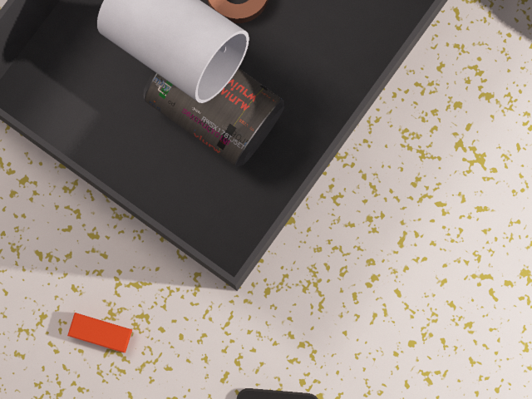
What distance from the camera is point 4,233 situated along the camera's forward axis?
1.266 m

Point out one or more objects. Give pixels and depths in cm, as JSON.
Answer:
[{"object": "mug", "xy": [177, 41], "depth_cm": 113.4}]

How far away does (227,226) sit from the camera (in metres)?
1.266

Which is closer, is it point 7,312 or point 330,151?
point 330,151

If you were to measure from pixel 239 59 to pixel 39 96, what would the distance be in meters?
0.210

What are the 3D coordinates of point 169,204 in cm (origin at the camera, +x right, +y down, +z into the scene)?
(-8.9, 0.5, 126.7)

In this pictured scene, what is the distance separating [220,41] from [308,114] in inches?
6.88

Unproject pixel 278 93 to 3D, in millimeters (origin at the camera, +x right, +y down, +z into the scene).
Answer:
(12, -99, 1279)

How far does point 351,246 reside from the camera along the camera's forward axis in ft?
4.158

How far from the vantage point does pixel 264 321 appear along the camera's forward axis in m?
1.260

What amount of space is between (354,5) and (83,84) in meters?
0.265

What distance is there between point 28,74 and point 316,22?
0.273 meters

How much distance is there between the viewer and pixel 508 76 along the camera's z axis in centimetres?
128.6

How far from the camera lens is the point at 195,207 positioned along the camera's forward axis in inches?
49.89

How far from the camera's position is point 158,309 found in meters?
1.260

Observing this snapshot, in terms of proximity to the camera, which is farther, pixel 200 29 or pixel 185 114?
pixel 185 114

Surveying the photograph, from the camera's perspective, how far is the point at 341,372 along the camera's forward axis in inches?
49.42

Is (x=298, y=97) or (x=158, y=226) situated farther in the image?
(x=298, y=97)
